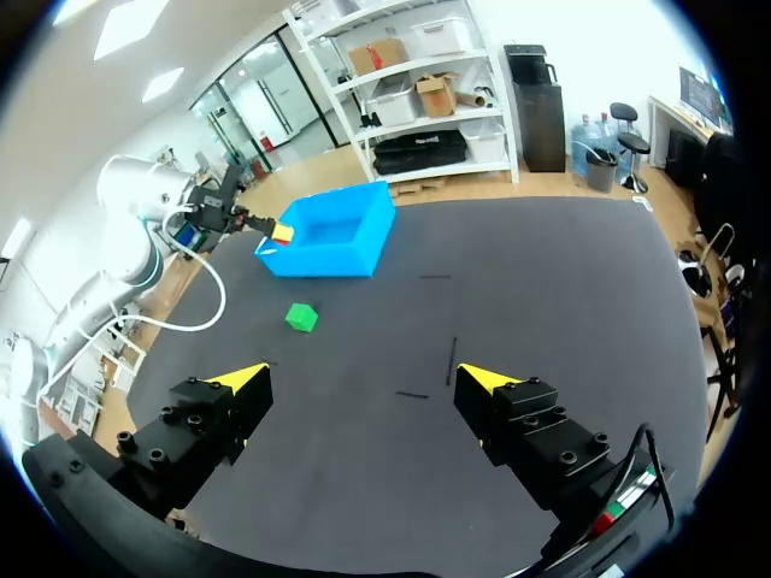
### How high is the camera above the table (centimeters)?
26.5 cm

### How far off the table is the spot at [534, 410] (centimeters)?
17.5 cm

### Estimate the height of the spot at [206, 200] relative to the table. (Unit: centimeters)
21.4 cm

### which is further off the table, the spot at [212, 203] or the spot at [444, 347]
The spot at [212, 203]

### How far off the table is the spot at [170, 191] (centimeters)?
26.8 cm

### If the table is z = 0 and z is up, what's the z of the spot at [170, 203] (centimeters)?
25.3 cm

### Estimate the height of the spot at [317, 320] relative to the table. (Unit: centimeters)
0.0 cm

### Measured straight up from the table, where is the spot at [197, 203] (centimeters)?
22.0 cm

